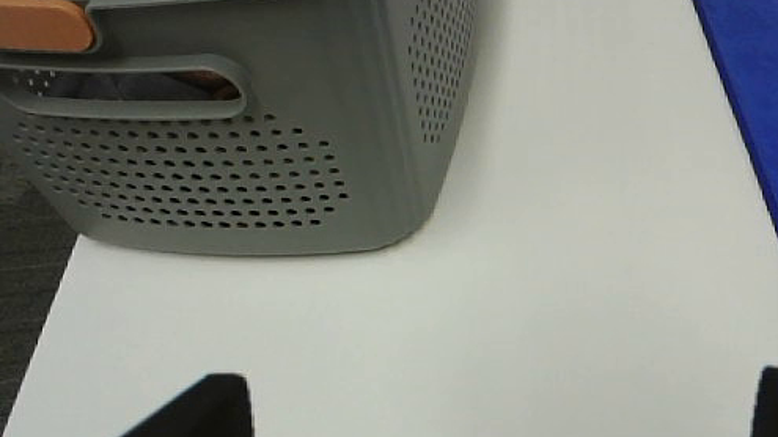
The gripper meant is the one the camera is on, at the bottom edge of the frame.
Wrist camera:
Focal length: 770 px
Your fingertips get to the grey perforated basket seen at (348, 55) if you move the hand 6.5 centimetres to the left, 1.8 centimetres up and 25.2 centimetres forward.
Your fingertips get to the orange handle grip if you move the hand 18.5 centimetres to the left, 3.4 centimetres up and 22.9 centimetres forward.
